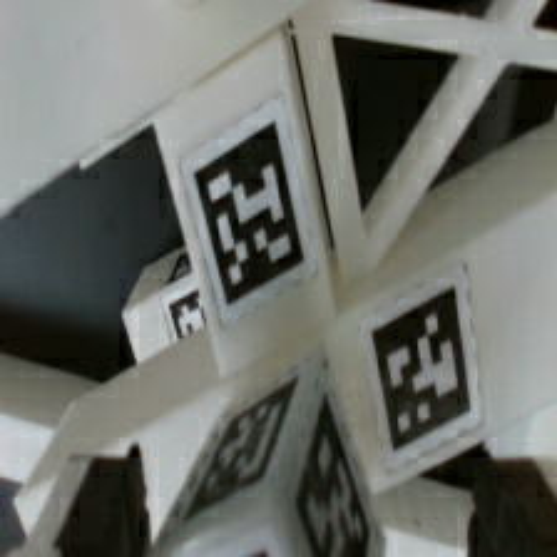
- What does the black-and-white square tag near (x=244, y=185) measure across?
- 0.025 metres
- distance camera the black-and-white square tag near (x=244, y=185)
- 0.090 metres
